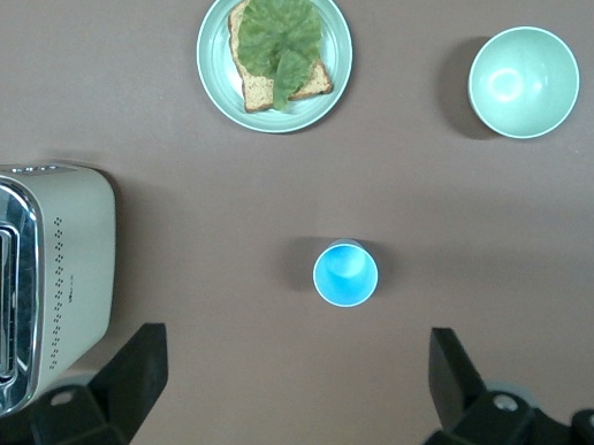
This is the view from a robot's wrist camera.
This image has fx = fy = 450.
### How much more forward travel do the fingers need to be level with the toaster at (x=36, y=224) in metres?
0.271 m.

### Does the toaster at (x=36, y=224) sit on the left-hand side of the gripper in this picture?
Yes.

